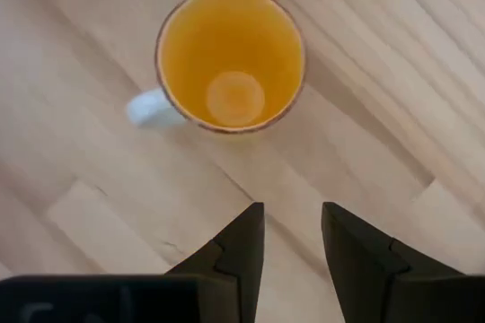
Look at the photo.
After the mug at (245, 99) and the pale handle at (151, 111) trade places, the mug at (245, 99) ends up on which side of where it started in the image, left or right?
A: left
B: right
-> A
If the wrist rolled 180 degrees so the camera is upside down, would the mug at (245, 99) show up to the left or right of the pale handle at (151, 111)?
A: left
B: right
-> A
